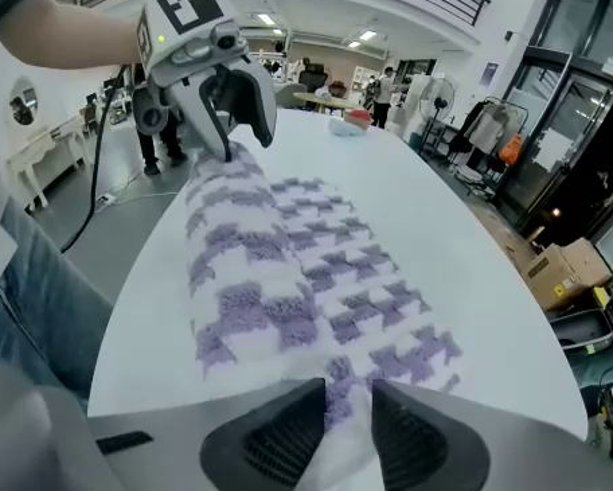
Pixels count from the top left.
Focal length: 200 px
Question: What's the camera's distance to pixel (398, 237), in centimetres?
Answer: 26.6 centimetres.

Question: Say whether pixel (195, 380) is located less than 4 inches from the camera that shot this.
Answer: no

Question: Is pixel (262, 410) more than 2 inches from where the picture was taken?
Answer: yes

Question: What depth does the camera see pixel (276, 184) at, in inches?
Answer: Around 13.1 inches.

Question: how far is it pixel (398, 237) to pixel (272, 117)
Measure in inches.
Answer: Best guess: 8.8 inches.

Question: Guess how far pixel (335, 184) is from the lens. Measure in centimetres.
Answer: Roughly 35.5 centimetres from the viewpoint.

